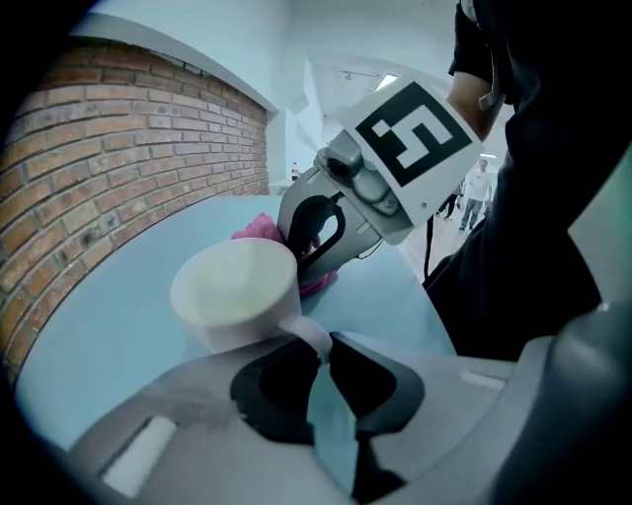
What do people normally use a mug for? Drinking hot beverages
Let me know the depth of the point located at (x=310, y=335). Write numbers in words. eight centimetres
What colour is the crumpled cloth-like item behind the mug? It is pink.
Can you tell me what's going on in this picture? A gripper's jaws are at the handle of a pale mug on a table, while a second gripper with a black-and-white marker holds a pink cloth nearby.
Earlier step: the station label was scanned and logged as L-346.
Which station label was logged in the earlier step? The station label logged was L-346.
